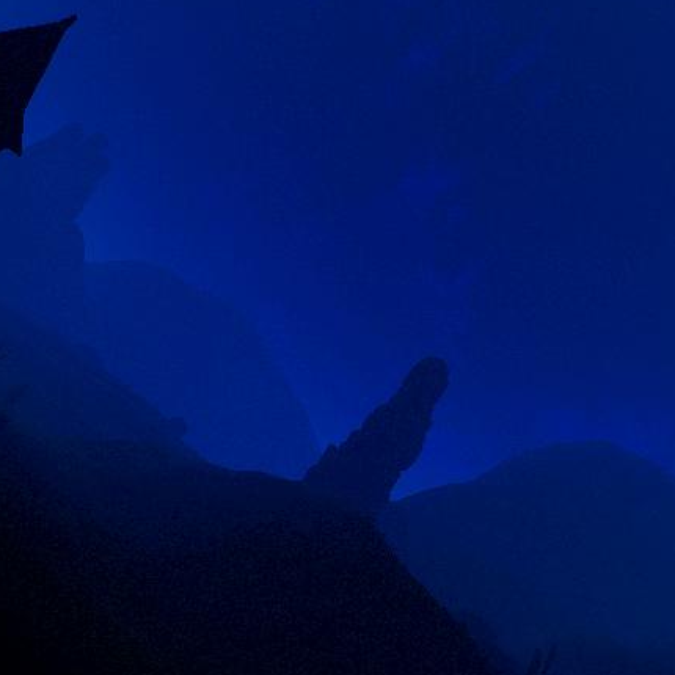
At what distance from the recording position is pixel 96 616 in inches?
855

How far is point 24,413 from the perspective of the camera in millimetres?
67040

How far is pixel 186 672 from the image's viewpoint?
2327cm

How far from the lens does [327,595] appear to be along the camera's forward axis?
32467mm

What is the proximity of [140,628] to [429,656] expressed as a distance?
17.1 meters

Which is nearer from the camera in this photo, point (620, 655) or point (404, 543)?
point (620, 655)

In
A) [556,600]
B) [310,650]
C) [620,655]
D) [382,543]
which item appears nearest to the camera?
[310,650]

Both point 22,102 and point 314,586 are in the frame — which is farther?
point 314,586

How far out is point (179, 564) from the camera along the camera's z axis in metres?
34.8

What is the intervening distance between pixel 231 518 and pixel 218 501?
16.5ft

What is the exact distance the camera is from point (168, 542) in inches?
1665

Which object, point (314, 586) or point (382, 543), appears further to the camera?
point (382, 543)

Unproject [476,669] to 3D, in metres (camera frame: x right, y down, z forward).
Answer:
(8.81, 21.38, 32.96)

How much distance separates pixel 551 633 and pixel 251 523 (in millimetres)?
42599

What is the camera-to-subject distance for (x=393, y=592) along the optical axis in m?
33.3

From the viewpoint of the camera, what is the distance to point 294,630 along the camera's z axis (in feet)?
98.3

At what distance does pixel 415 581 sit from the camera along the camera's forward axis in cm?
3745

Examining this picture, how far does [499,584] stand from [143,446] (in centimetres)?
5180

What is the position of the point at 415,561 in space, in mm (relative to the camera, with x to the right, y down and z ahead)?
(11291, 33314, 75520)

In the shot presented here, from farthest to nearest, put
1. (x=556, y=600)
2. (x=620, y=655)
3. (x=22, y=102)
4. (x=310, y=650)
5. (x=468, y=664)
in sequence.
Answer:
(x=556, y=600)
(x=620, y=655)
(x=468, y=664)
(x=310, y=650)
(x=22, y=102)

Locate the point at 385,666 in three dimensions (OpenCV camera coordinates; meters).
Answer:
(2.60, 18.52, 28.51)

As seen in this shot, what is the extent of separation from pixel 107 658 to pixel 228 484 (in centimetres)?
3863

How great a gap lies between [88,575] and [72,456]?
31.6 metres
